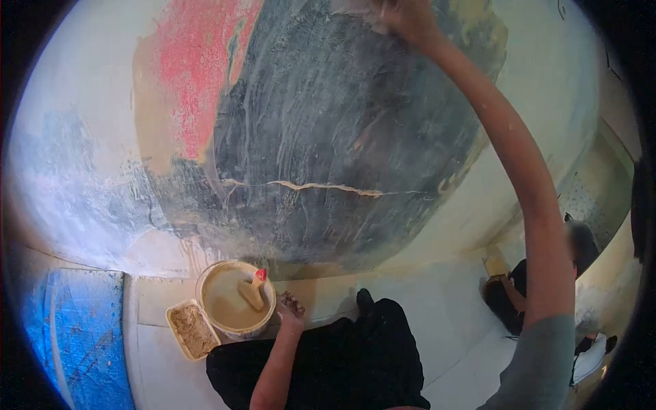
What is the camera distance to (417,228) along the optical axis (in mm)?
654

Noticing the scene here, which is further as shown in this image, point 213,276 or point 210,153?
point 213,276

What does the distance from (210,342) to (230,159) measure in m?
0.495

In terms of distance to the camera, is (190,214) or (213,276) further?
(213,276)

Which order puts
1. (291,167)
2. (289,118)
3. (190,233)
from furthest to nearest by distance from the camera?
(190,233) > (291,167) > (289,118)

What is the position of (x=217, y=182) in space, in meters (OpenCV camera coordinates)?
(-0.195, -0.049, 0.343)

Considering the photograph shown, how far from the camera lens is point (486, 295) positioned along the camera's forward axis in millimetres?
820

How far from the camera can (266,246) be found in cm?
52.1

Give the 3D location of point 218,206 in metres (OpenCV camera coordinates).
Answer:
(-0.215, -0.006, 0.383)

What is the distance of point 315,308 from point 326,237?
0.301 m

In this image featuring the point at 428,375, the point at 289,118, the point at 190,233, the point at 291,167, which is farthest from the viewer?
the point at 428,375

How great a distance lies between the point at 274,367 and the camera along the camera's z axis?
34.1 centimetres

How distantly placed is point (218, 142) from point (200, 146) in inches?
1.26

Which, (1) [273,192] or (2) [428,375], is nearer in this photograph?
(1) [273,192]

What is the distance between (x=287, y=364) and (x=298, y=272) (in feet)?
1.098

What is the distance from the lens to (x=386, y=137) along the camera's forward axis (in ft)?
1.194

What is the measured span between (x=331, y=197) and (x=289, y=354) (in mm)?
363

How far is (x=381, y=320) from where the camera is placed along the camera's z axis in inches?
21.01

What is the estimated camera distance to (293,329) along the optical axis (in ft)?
1.398

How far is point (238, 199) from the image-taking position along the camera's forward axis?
0.385 meters

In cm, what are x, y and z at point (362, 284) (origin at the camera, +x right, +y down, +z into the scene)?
(14.4, 28.5, 76.3)

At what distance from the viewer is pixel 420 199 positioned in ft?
1.758

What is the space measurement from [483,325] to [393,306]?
62.8 cm
